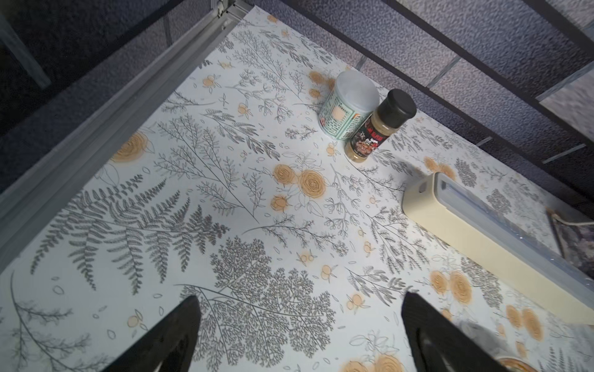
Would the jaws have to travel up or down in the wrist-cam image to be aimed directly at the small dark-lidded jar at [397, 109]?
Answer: Up.
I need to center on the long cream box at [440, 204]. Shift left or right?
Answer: Right.
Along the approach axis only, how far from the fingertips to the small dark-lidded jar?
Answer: Roughly 0.190 metres.
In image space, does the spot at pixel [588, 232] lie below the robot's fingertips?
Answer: No.
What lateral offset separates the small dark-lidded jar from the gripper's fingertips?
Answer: Right by 0.112 metres.
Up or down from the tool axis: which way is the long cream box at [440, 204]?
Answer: Down.
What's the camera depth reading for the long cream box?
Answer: Roughly 0.274 metres.
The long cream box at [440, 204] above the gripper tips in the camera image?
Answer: Yes.
